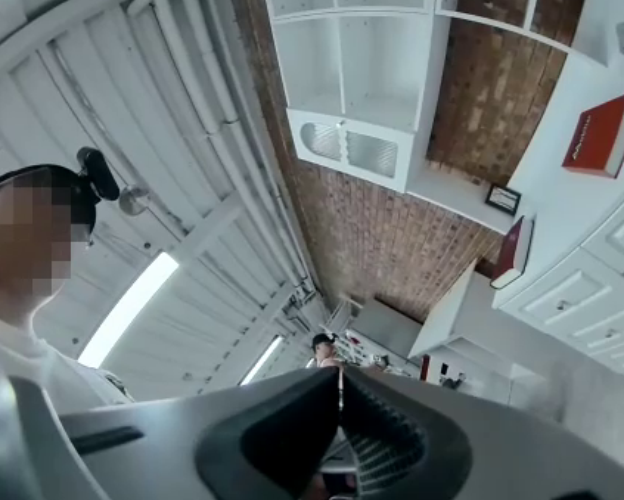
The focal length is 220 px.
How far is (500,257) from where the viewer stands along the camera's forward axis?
623 millimetres

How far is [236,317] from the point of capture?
3116mm

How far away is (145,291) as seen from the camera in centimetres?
142.7

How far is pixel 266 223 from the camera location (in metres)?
2.219

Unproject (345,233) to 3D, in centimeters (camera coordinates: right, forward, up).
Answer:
(33.5, 220.3, 16.4)

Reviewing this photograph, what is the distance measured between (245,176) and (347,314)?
8.939 feet

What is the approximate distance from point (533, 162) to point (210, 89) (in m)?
1.811

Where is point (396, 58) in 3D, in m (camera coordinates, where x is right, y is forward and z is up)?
(0.327, 0.741, 0.819)

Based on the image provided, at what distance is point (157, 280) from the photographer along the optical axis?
1488 millimetres

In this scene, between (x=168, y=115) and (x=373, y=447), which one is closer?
(x=373, y=447)

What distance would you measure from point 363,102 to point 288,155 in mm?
1036

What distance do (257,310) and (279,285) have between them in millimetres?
542

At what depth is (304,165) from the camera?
1.815 metres

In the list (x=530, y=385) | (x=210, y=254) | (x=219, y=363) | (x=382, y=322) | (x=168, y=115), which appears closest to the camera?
(x=530, y=385)

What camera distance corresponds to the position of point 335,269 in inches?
119.75

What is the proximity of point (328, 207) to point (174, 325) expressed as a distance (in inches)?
81.77

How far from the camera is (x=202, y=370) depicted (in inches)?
113.60

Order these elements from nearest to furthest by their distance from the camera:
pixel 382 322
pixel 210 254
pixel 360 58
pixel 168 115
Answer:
pixel 360 58 → pixel 168 115 → pixel 210 254 → pixel 382 322

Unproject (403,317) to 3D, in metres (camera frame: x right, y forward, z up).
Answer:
(1.153, 2.606, -0.866)

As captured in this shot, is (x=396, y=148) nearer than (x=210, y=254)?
Yes

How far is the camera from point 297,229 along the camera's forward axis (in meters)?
2.742

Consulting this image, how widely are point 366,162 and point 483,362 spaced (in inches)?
58.25

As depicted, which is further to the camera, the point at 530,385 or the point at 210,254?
the point at 210,254
